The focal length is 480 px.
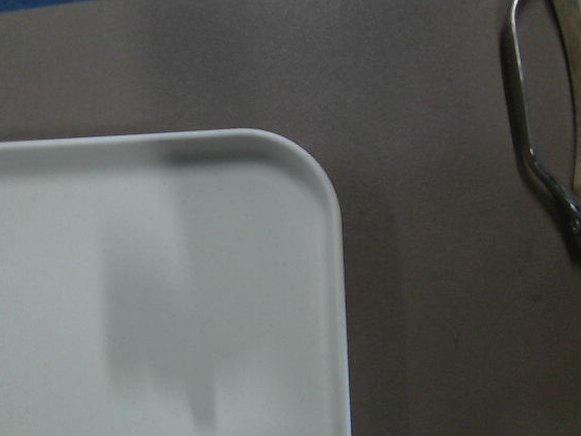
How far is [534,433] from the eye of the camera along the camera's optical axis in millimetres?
173

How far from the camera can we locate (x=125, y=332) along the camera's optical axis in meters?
0.185

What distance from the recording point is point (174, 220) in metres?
0.184

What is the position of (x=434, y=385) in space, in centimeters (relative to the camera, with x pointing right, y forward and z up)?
(5.3, 17.6, -6.2)

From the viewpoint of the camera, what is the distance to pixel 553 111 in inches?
6.88

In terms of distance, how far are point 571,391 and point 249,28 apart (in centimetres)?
18.1

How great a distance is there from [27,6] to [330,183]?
13.7cm

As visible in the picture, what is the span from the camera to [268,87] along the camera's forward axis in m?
0.184

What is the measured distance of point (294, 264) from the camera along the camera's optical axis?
18.0 cm

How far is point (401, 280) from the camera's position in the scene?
178 millimetres

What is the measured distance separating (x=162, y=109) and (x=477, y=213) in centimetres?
12.5

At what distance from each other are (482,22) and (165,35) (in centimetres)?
12.0

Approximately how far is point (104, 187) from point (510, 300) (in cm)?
15.8

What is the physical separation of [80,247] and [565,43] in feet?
0.642

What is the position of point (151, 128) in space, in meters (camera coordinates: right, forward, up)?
(-0.053, 0.187, 0.034)

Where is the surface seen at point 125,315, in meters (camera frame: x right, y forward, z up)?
(-0.063, 0.185, -0.037)

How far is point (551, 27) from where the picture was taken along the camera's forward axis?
17.6 centimetres

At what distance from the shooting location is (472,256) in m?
0.176
